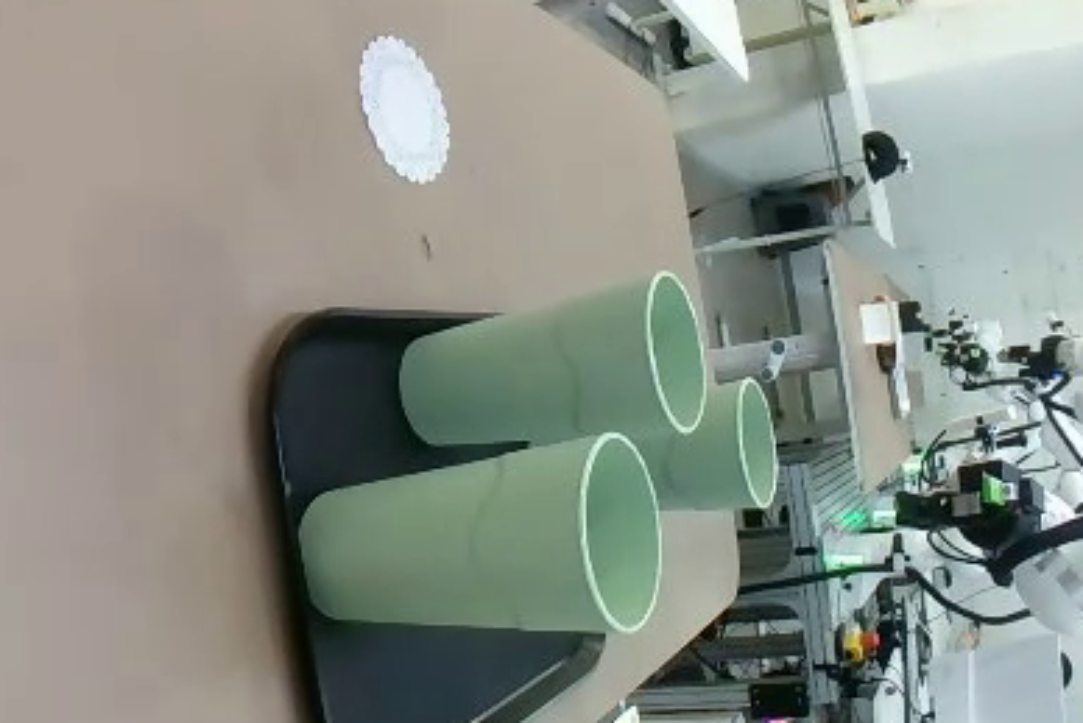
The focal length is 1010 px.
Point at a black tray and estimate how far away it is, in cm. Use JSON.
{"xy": [408, 699], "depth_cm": 54.0}
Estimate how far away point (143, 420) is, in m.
0.402
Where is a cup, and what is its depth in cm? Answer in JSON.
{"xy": [534, 540], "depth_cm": 40.4}
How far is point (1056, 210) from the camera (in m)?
4.869
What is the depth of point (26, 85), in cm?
35.7
